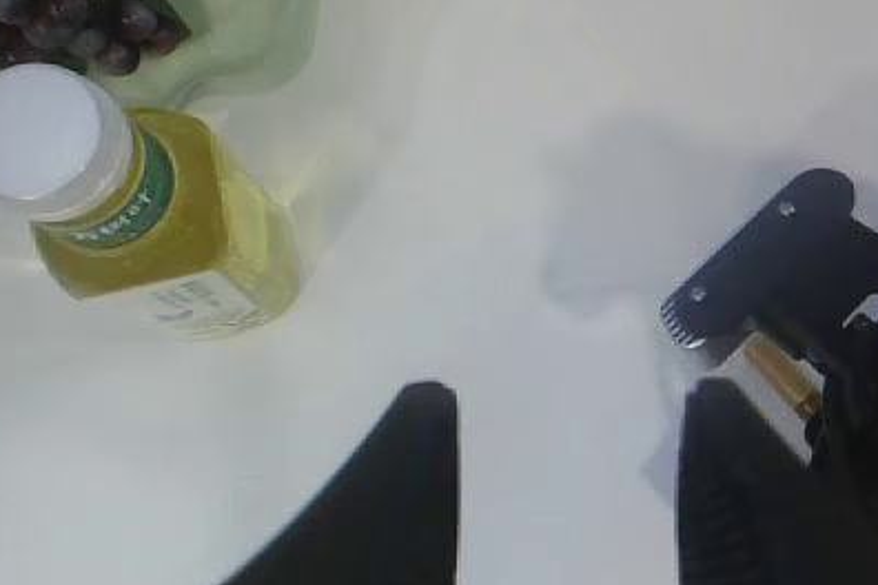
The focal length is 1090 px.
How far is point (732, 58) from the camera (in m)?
0.52
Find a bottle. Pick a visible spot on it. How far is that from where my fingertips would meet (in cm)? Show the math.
Where the fingertips would meet: at (568, 456), depth ≈ 12.0 cm
Bottle: at (140, 207), depth ≈ 32.6 cm
Forward = object depth - fingertip depth = 32.6 - 12.0 = 20.6 cm
Right of the fingertips ≈ -12.3 cm
Down from the fingertips ≈ -2.0 cm
Straight-line distance = √(forward² + right² + down²) = √(20.6² + (-12.3)² + (-2.0)²) = 24.1 cm
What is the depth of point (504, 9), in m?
0.52
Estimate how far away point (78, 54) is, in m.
0.47
